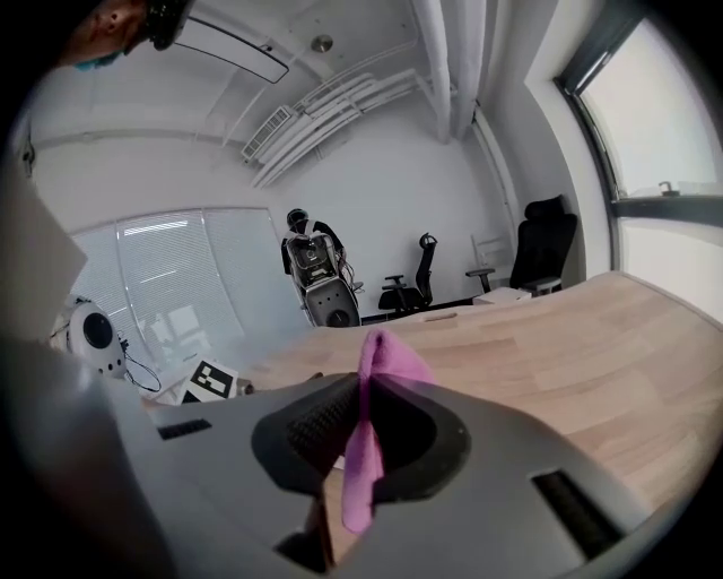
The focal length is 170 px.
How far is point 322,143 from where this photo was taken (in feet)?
6.69

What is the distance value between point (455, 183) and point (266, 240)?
8.812 ft

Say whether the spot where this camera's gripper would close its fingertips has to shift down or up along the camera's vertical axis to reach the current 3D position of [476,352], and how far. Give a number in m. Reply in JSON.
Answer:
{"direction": "down", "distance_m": 0.076}

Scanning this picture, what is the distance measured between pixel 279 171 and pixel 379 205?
1.61 m

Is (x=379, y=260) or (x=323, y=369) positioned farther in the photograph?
(x=379, y=260)

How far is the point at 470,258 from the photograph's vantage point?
5.867 ft

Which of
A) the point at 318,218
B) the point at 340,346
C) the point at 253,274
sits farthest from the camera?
the point at 318,218

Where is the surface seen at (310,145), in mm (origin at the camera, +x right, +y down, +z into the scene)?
(-747, -1936, 1823)

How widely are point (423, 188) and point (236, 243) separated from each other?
2491 millimetres

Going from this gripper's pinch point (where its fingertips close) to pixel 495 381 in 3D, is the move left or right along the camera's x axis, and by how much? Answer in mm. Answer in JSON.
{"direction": "right", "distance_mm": 220}

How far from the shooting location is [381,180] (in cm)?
192.6

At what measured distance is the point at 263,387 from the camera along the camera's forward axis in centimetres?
43.4

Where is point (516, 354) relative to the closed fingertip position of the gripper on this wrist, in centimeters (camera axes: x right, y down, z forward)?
(29.2, 6.9, 14.3)

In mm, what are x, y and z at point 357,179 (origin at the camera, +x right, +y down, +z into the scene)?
(-111, -1466, 2029)

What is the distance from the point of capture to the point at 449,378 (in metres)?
0.28

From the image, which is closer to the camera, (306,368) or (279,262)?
(306,368)

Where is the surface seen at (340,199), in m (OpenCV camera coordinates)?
(-0.351, -1.254, 2.193)

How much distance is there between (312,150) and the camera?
2133mm

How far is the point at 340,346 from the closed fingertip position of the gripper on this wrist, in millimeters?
482

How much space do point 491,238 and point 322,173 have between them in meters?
2.40

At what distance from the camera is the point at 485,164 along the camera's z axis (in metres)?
1.40

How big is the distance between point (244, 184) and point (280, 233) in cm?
97.8

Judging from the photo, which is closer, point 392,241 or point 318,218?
point 392,241

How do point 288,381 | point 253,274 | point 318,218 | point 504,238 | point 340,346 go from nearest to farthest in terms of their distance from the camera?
point 288,381
point 340,346
point 504,238
point 253,274
point 318,218

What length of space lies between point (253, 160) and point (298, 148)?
1041mm

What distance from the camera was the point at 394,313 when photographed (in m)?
2.23

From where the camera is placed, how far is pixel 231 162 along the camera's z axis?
184.2cm
